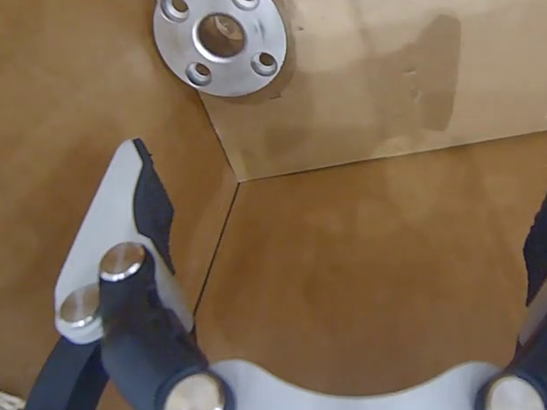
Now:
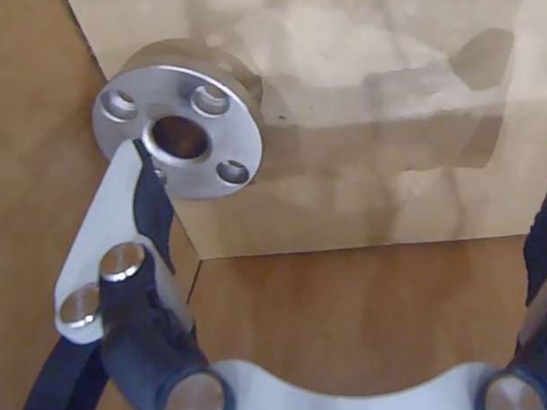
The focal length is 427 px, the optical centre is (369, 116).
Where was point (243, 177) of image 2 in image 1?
[273, 69]
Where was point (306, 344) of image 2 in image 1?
[335, 227]
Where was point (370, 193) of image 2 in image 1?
[380, 98]
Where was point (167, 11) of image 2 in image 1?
out of view
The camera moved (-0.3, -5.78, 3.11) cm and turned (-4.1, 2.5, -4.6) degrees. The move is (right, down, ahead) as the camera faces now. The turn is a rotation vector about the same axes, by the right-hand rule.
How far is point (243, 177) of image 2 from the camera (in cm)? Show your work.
Same point in image 1: (273, 69)
Lens distortion: small
Without the rotation = (273, 69) rotated by (4.1, -2.5, 4.6) degrees = (257, 29)
Parallax in y = 29 − 177 = -148 px
Pixels from centre = 29 − 116 = -87 px
Depth = (focal length × move down − pixels from centre × move ahead) / parallax = (427 × (-5.78) − (-87) × 3.11) / (-148) = (-2468.06 − (-270.57)) / (-148) = -2197.49 / (-148) = 14.8 cm
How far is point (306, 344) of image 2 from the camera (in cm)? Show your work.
Same point in image 1: (335, 227)
Lens distortion: small
Without the rotation = (335, 227) rotated by (4.1, -2.5, 4.6) degrees = (309, 192)
Parallax in y = 192 − 344 = -152 px
Pixels from centre = 192 − 116 = 76 px
Depth = (focal length × move down − pixels from centre × move ahead) / parallax = (427 × (-5.78) − 76 × 3.11) / (-152) = (-2468.06 − 236.36) / (-152) = -2704.42 / (-152) = 17.8 cm
